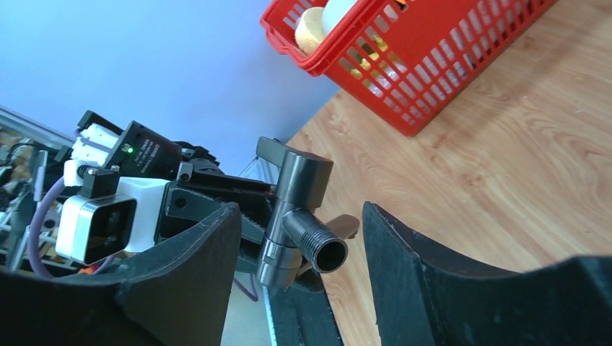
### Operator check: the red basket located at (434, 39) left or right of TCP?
right

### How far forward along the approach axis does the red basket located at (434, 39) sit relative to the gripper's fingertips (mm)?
312 mm

